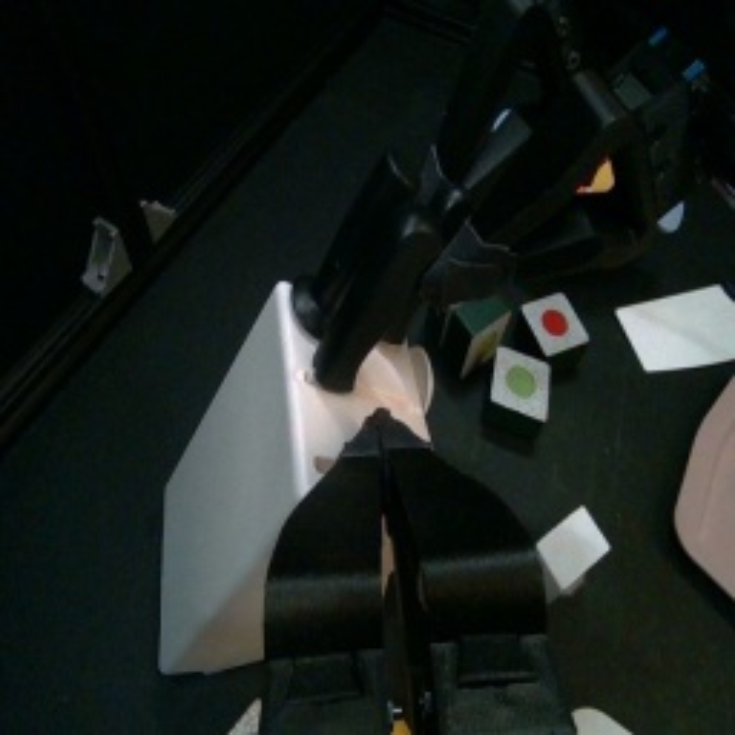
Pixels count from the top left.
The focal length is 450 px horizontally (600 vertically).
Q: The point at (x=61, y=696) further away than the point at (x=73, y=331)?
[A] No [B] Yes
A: [A]
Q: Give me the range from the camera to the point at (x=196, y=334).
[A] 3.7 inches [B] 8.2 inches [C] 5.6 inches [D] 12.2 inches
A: [D]
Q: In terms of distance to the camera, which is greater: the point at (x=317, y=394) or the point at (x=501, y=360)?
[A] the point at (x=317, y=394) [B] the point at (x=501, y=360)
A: [B]
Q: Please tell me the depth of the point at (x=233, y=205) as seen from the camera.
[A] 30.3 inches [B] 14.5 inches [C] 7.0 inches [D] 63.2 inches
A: [B]
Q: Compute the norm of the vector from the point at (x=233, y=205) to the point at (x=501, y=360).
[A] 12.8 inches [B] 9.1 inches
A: [B]
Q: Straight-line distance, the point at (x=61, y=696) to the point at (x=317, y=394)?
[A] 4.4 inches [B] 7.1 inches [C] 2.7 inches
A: [B]
